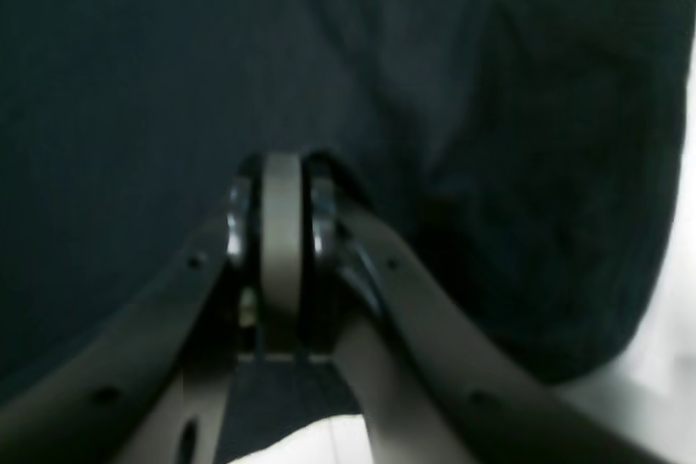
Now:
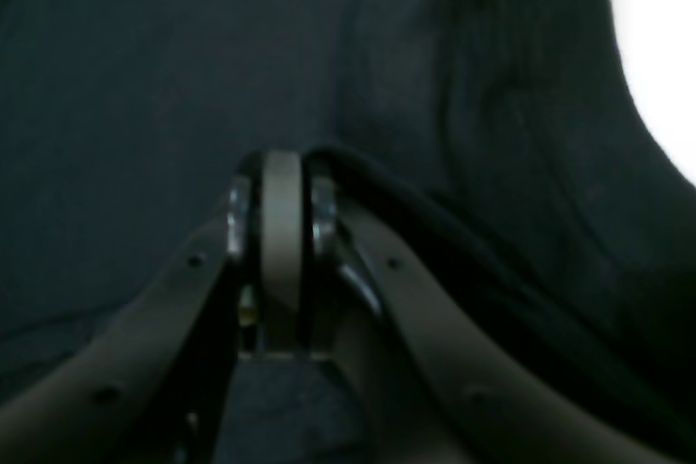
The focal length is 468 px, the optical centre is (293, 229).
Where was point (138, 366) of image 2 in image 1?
on the gripper
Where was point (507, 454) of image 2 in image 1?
on the gripper
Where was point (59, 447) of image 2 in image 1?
on the gripper
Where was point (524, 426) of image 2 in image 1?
on the gripper
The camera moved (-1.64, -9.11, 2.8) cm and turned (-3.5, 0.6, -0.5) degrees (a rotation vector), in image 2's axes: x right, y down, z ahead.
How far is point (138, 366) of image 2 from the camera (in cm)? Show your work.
In image 1: it moves with the camera, so can't triangulate
Depth by eye ≈ 6.3 cm
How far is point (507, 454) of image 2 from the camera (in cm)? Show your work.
In image 1: it moves with the camera, so can't triangulate
Depth by eye ≈ 5.0 cm
